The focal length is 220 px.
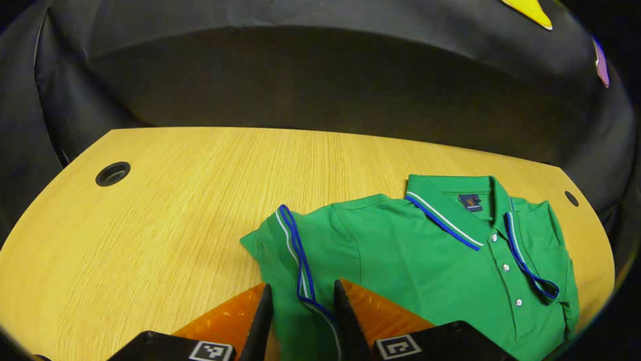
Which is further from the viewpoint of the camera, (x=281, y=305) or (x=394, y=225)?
(x=394, y=225)

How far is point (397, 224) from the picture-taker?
19.8 cm

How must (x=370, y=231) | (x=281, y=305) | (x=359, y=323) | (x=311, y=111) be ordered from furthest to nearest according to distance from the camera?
(x=311, y=111) > (x=370, y=231) > (x=281, y=305) > (x=359, y=323)

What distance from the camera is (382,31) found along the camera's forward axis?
17.2 cm

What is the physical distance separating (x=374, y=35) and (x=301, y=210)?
224 millimetres

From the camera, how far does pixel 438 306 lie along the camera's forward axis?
131 mm

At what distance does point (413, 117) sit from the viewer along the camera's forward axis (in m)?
0.265

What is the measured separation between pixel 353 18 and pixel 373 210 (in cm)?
23.0

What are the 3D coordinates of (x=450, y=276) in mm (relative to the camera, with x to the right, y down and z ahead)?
(120, 99, 152)

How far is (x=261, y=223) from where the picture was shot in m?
0.185

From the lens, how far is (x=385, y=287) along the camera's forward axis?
15.0cm

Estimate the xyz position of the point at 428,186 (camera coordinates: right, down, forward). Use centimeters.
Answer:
(12.5, 0.8, 22.5)

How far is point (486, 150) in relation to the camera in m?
0.303

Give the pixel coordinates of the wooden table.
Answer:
[146, 231]

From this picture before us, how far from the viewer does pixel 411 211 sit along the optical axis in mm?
204

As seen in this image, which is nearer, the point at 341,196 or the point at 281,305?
the point at 281,305

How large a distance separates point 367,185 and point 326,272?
0.378ft

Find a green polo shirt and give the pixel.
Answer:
[427, 265]

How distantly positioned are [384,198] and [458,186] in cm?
11.1
